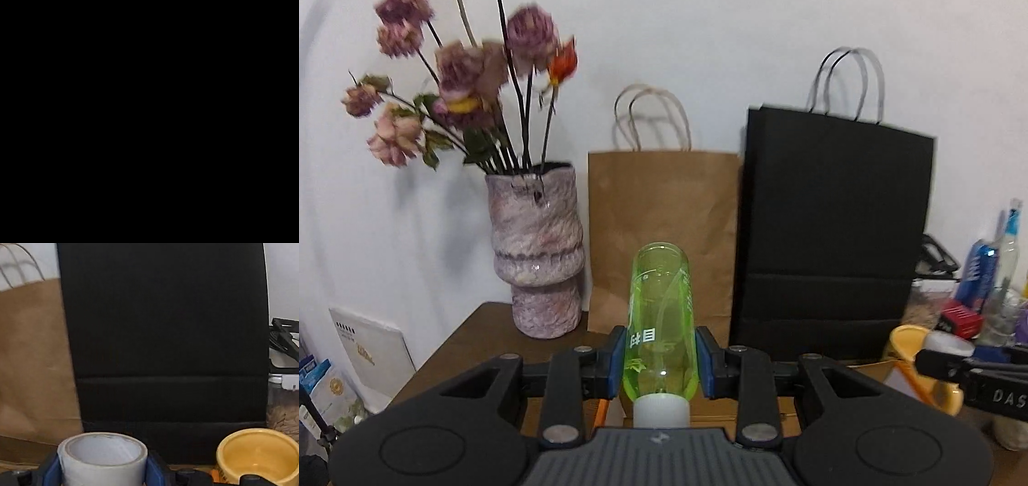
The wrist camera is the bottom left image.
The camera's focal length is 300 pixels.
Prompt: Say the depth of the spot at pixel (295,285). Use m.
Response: 0.412 m

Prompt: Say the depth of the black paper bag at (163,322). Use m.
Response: 0.353 m

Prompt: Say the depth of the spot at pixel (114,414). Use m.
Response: 0.402 m

